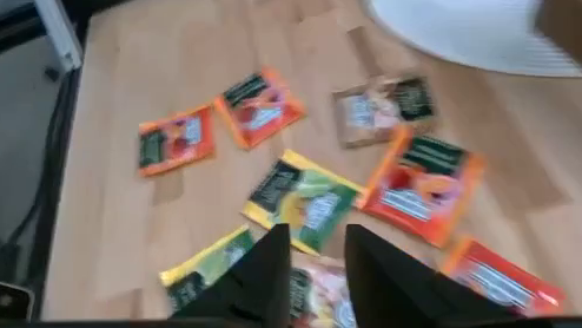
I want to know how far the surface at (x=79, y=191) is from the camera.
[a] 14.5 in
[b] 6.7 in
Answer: a
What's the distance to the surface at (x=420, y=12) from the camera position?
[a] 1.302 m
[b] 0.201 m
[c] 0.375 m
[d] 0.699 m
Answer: c
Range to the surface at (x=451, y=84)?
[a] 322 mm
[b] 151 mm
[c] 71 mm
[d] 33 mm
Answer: a
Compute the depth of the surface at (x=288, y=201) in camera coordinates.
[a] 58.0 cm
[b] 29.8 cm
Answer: b
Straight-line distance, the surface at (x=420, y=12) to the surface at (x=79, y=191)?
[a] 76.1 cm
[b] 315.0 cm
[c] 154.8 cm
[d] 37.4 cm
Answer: d
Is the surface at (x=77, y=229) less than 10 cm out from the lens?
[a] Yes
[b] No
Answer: b
